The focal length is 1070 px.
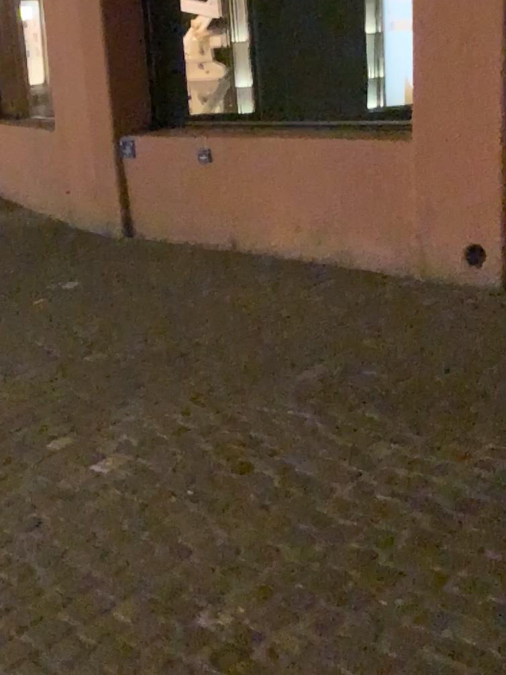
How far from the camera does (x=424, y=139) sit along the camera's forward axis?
4963mm

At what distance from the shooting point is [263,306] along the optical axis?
4804mm

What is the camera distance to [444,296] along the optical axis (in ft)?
15.3

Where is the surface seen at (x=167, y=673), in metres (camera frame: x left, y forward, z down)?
(0.18, 2.24, 0.70)

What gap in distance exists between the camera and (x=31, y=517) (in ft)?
9.91

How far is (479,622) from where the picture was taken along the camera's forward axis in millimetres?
2313

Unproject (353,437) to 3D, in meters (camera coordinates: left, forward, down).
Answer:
(-0.31, 3.33, 0.31)

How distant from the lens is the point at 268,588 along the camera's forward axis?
99.4 inches

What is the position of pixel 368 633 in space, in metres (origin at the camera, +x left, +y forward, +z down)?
(-0.25, 2.31, 0.63)

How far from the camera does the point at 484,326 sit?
4.22 m

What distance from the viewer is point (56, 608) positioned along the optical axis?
2.53 m

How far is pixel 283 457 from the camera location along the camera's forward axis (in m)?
3.23
